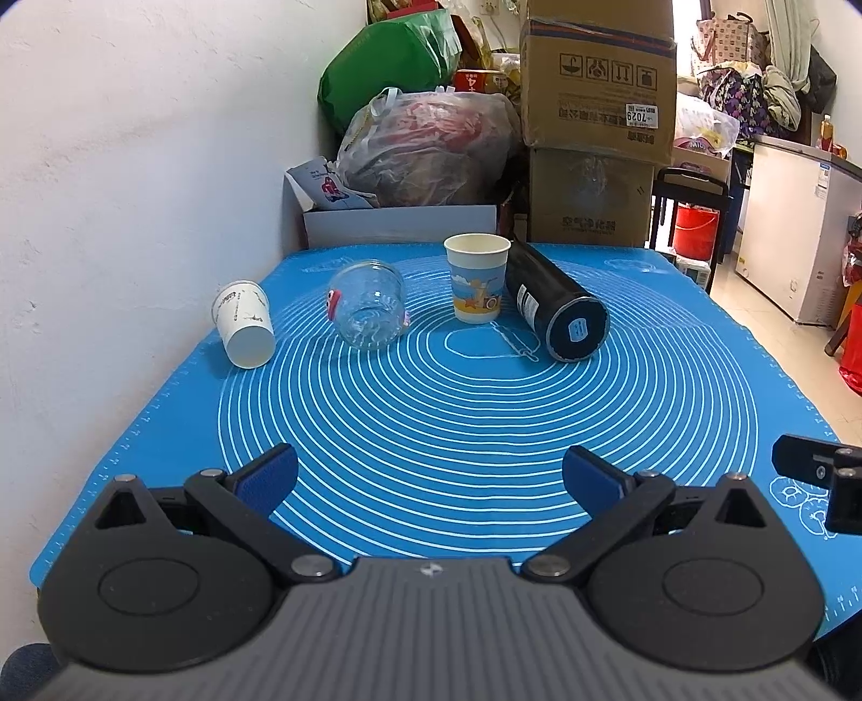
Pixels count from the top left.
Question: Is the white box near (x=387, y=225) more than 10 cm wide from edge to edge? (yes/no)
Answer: no

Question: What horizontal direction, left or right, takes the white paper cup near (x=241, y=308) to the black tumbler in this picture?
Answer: right

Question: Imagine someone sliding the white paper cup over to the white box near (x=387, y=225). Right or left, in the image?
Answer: right

